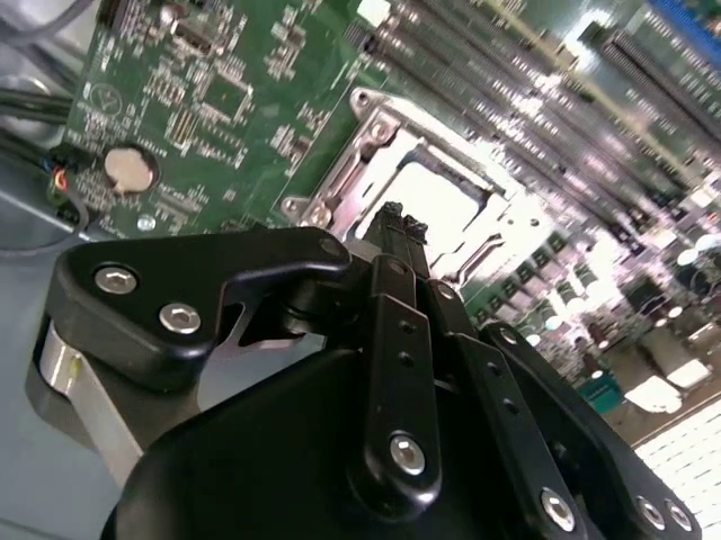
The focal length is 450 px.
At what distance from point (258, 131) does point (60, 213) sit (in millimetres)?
96

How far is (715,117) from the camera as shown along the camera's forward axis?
17.2cm

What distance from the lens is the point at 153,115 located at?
0.18 meters

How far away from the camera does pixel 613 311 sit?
226mm

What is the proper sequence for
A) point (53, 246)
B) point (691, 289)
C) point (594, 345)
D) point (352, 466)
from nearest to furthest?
point (352, 466) < point (53, 246) < point (691, 289) < point (594, 345)

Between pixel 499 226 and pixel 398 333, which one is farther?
pixel 499 226

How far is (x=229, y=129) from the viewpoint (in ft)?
0.60

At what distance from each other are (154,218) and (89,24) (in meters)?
0.08

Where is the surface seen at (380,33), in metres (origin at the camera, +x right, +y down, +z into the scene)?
(0.008, -0.083, 0.157)

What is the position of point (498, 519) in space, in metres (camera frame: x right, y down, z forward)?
(0.021, 0.037, 0.066)

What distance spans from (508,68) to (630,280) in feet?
0.41

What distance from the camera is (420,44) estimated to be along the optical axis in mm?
160

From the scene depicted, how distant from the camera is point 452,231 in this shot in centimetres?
19.7

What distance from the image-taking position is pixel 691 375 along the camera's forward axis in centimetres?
21.2

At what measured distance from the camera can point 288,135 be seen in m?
0.18

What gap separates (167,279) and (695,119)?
0.19 m

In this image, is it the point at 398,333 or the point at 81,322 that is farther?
the point at 398,333

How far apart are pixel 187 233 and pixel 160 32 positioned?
0.09 m

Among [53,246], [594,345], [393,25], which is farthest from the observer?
[594,345]

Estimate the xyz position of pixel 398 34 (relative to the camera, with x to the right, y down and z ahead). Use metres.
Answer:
(0.014, -0.083, 0.158)

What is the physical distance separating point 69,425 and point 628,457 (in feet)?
0.35

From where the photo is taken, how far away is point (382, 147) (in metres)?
0.18

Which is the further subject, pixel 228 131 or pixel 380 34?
pixel 228 131
